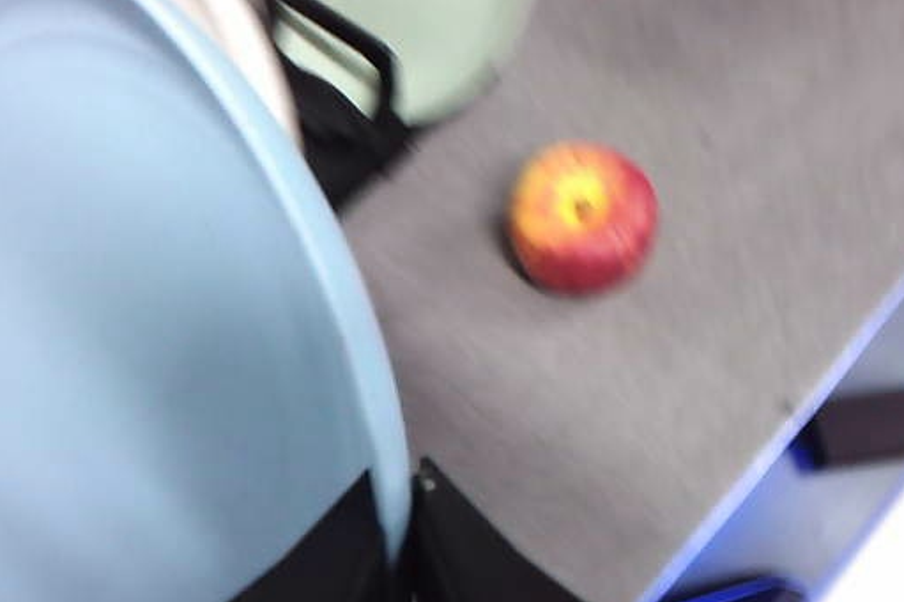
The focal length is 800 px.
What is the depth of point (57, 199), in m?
0.17
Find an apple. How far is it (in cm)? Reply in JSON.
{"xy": [584, 206], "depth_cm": 40.6}
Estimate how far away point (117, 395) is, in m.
0.18
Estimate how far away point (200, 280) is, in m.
0.15
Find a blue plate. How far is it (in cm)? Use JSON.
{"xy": [108, 367], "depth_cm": 17.6}
